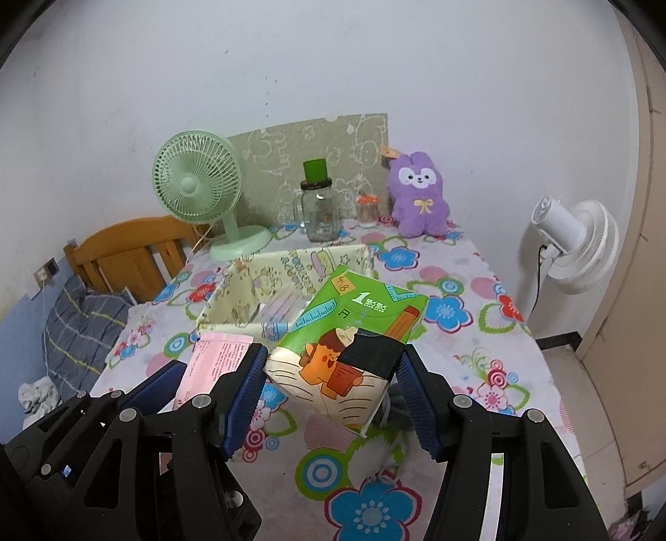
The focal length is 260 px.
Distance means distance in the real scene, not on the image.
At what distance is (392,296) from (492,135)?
0.707m

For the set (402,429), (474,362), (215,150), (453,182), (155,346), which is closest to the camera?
(402,429)

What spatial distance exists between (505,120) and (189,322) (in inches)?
35.38

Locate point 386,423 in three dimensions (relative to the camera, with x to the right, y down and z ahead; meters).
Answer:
(0.051, 0.143, 0.216)

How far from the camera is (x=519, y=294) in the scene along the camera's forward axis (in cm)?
80.9

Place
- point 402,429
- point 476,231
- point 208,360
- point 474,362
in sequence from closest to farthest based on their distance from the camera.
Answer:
point 208,360 < point 402,429 < point 474,362 < point 476,231

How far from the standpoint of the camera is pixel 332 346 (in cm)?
11.0

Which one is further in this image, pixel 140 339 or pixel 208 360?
pixel 140 339

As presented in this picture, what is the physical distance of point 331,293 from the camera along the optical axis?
129 mm

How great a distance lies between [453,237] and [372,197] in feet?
0.691

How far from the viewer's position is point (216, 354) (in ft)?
0.449

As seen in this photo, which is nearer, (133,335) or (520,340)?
(520,340)

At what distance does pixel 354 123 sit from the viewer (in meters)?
0.591

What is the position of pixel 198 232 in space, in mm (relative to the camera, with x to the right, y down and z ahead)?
(-412, -120, 729)

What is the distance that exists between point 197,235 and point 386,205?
0.574 metres

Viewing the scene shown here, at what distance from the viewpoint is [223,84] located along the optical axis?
1.758ft

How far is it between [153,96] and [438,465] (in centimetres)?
102.7

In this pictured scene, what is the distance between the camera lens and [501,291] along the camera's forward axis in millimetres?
381

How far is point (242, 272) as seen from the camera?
378 millimetres

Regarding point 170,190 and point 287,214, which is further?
point 287,214

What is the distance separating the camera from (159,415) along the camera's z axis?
2.58 inches

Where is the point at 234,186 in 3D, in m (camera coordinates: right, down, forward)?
(-0.203, -0.176, 0.501)

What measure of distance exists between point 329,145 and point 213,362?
62.3 cm
